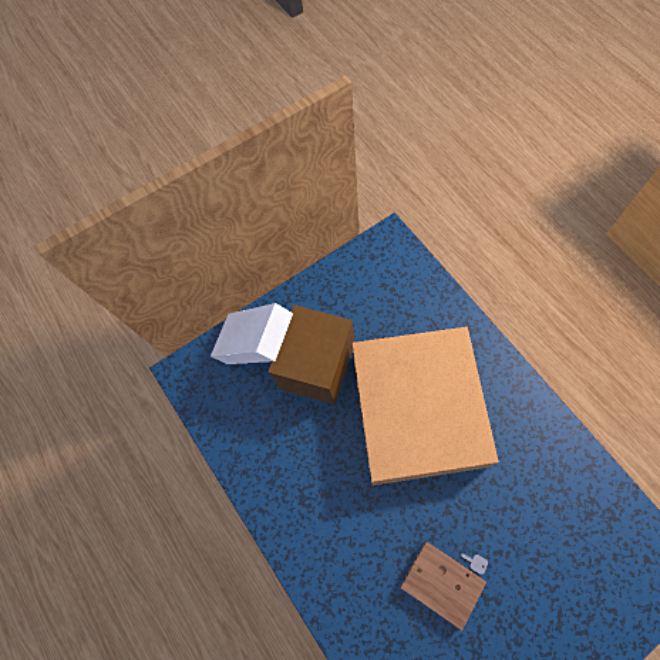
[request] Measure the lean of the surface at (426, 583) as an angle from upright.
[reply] approx. 90°
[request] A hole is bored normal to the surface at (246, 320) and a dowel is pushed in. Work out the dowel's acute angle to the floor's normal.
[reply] approx. 45°
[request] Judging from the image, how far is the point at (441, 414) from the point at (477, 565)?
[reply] approx. 24.7 cm
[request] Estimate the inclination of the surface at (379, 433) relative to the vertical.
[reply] approx. 90°
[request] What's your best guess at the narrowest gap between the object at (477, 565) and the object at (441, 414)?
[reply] approx. 12.7 cm
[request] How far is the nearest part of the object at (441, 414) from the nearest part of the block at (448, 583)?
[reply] approx. 9.9 cm
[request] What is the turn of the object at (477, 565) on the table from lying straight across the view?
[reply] approx. 30°
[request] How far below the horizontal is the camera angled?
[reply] approx. 68°
